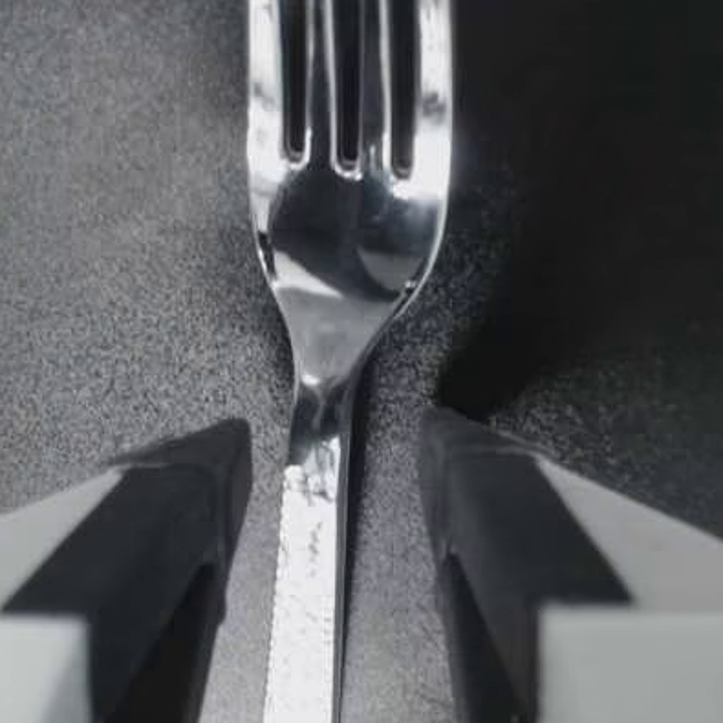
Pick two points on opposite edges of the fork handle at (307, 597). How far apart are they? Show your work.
Physical span ≈ 1.0 cm
Edge pixels: (275, 595), (343, 600)
Span in the image = √((343 − 275)² + (600 − 595)²) = 68 px
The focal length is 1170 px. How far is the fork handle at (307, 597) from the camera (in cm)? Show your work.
Depth = focal length × physical span ÷ span in the image = 1170 × 1.0 ÷ 68 = 17.2 cm
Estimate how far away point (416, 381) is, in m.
0.157
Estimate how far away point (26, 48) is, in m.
0.149
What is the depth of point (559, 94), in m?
0.136
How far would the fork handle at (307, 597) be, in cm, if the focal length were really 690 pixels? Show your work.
Depth = focal length × physical span ÷ span in the image = 690 × 1.0 ÷ 68 = 10.1 cm
